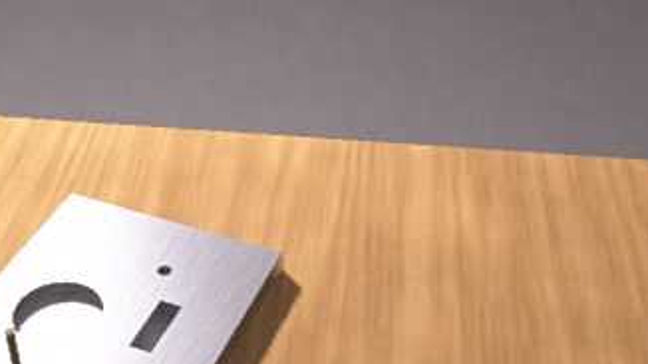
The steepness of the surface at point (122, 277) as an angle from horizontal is 0°.
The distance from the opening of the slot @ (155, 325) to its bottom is 0.9 cm.
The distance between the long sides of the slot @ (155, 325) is 1.2 cm.
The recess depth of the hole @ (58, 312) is 0.7 cm.
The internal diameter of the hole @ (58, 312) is 4.3 cm.
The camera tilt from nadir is 52°.
